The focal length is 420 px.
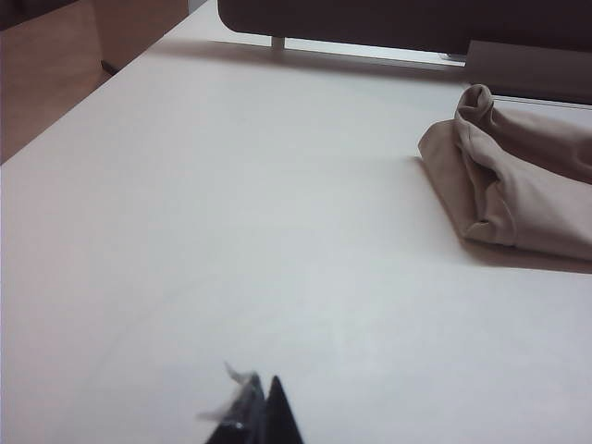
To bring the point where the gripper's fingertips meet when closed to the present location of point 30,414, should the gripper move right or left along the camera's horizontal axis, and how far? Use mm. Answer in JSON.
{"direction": "left", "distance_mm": 124}

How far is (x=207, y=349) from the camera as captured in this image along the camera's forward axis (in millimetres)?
240

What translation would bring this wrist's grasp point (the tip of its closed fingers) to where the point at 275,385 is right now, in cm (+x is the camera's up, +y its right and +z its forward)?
(-4.5, -0.5, 12.1)

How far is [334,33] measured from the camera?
0.708 metres

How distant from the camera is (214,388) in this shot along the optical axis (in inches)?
8.71

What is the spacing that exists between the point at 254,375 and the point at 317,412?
39 mm

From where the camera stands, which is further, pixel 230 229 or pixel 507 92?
pixel 507 92

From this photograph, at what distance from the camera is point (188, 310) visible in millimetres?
261

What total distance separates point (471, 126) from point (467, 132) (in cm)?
1.2

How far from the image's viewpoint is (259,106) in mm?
526

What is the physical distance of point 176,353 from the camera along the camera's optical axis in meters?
0.236

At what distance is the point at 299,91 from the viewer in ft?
1.907

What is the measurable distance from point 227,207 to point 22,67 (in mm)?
3019

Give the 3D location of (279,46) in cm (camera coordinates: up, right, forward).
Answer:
(30.8, -4.2, 73.4)

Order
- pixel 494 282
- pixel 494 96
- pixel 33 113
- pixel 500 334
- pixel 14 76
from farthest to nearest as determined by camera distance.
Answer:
pixel 14 76, pixel 33 113, pixel 494 96, pixel 494 282, pixel 500 334

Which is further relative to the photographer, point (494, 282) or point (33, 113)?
point (33, 113)

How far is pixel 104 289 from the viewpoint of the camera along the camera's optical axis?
0.271 meters

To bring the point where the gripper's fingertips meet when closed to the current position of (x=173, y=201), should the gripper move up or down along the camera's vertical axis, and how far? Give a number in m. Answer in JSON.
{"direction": "up", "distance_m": 0.056}

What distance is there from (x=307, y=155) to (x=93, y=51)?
3152 millimetres

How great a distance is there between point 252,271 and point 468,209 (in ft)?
0.608

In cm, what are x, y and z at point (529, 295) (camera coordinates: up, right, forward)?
(-5.0, 15.6, 29.3)

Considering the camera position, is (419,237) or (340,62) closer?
(419,237)

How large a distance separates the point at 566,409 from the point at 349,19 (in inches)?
25.14

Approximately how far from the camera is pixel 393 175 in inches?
16.31

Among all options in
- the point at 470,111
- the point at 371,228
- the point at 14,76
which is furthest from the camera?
the point at 14,76

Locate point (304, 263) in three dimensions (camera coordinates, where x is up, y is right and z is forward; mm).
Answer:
(-29, 1, 303)

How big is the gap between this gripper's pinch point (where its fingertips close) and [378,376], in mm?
155
